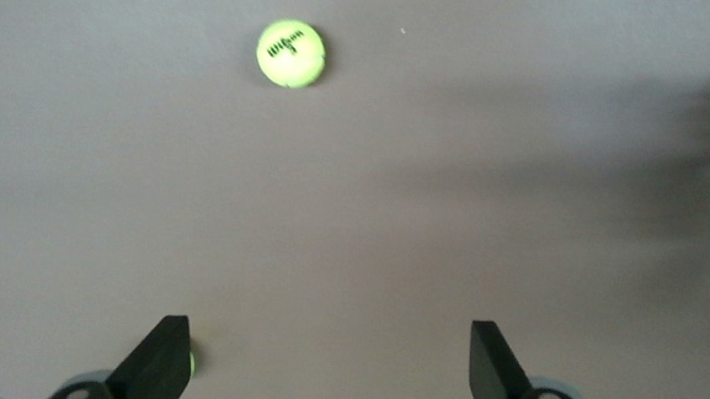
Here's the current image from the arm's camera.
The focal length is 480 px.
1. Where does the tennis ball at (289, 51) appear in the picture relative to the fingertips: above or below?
In the picture, the tennis ball at (289, 51) is above the fingertips.
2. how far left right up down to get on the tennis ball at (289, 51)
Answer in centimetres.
You'd go 6.0 cm left and 14.8 cm up.
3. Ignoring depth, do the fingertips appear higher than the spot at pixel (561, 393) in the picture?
Yes.
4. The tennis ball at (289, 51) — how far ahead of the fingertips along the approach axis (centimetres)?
That'd be 31.8 cm.
